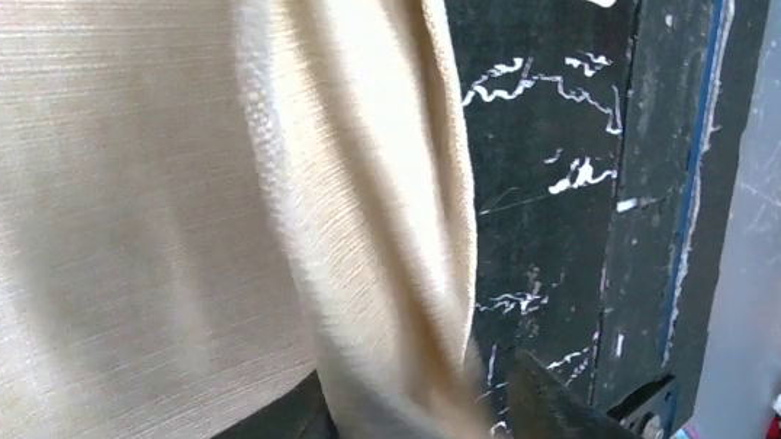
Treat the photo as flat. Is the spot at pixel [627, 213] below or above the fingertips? Above.
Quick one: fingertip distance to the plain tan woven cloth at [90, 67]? Around 9 cm.
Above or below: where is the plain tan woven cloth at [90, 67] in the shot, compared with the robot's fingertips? Above.
